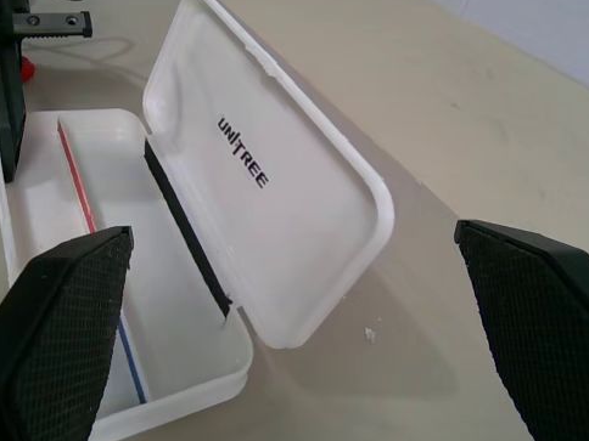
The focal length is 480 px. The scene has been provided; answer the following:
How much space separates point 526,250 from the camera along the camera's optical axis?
3.19 inches

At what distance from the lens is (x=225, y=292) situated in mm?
234

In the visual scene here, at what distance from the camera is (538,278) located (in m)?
0.077

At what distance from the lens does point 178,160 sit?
0.273m

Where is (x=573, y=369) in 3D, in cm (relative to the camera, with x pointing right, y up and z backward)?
(3.8, -2.0, -7.0)

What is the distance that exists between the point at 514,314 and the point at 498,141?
0.407m

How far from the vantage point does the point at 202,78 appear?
0.257 meters

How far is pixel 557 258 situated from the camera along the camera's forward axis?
7.6cm

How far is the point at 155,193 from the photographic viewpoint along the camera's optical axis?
27.8cm

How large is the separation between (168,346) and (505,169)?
0.325 meters

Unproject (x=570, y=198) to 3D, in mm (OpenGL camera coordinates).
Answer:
(223, 18, -408)

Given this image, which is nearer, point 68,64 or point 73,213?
point 73,213

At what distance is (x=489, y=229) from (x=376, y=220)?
0.233ft

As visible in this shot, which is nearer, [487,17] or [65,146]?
[65,146]

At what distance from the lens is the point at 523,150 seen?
0.452 metres

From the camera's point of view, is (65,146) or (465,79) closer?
(65,146)

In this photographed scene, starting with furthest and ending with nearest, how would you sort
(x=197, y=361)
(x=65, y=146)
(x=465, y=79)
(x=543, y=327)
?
1. (x=465, y=79)
2. (x=65, y=146)
3. (x=197, y=361)
4. (x=543, y=327)

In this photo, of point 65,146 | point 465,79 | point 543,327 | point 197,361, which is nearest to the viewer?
point 543,327

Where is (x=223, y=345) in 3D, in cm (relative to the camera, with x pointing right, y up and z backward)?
(-3.2, -5.5, -21.5)

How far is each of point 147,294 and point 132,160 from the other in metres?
0.103

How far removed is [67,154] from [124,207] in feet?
0.192

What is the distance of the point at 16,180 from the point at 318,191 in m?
0.183

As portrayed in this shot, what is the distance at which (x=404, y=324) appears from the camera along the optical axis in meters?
0.248
